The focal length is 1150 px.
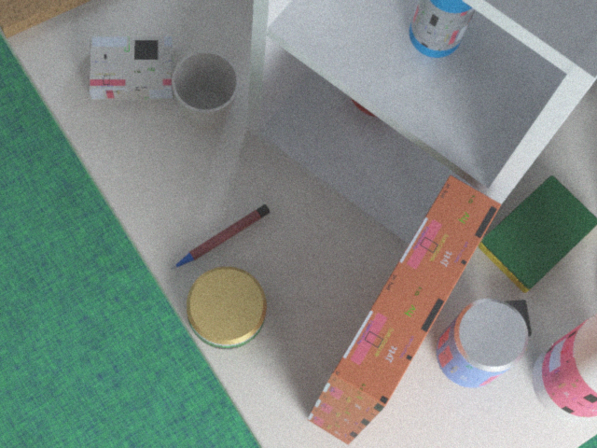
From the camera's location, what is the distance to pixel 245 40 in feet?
4.385

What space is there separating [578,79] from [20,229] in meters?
1.595

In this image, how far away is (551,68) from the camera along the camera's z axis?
3.434ft

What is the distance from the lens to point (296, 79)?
127.6cm

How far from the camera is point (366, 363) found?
93.8cm

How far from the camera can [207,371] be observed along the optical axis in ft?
7.007

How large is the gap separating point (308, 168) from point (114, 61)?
0.819ft

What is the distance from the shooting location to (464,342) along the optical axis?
1135mm

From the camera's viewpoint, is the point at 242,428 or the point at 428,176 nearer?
the point at 428,176

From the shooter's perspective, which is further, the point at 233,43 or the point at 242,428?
the point at 242,428

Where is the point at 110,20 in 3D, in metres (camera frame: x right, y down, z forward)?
(-0.219, -0.238, 1.333)

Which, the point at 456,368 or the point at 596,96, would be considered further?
the point at 596,96

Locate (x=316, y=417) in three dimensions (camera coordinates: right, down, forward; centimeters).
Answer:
(1.8, 19.6, 116.5)

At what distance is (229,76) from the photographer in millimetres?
1258

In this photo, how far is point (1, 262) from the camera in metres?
2.171

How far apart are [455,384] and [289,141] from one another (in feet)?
1.059

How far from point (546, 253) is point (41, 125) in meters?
1.288
